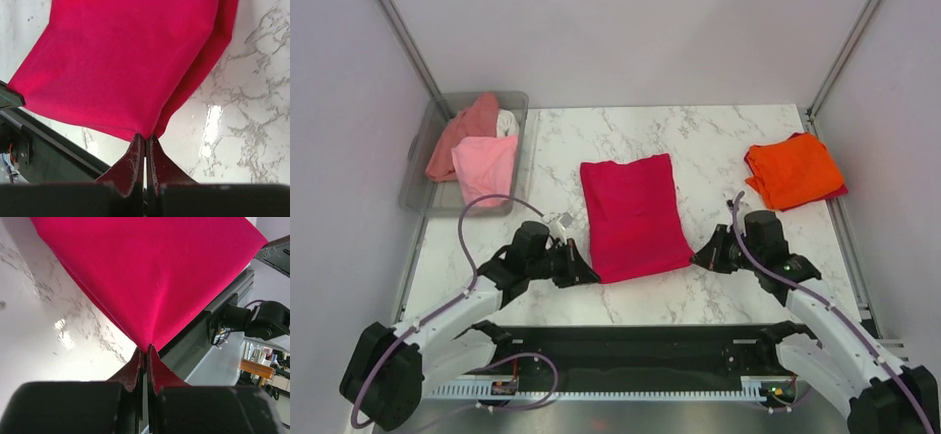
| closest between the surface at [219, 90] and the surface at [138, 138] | surface at [138, 138] |
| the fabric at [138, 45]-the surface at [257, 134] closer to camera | surface at [257, 134] |
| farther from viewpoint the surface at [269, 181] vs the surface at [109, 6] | surface at [109, 6] |
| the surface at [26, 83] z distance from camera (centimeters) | 28.5 |
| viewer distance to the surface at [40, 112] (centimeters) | 27.4 |
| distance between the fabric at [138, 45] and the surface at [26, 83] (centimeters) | 14.6 |
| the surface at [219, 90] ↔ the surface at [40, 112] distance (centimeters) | 19.9 |
